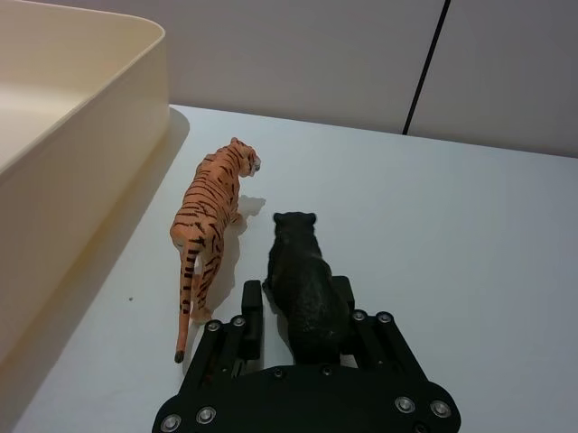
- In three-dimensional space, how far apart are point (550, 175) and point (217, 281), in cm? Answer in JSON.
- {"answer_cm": 30.2}
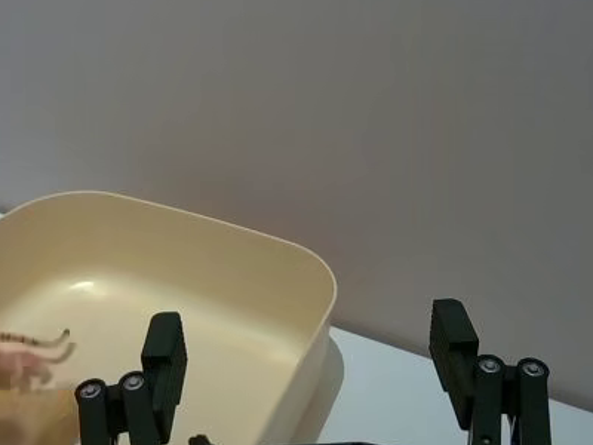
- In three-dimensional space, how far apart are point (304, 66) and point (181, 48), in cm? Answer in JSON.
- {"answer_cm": 8.8}
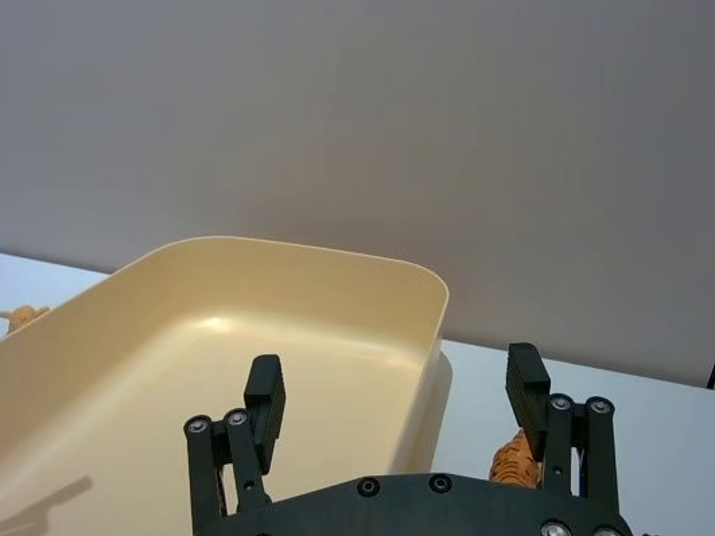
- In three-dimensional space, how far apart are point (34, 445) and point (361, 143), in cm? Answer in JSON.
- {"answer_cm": 30.2}
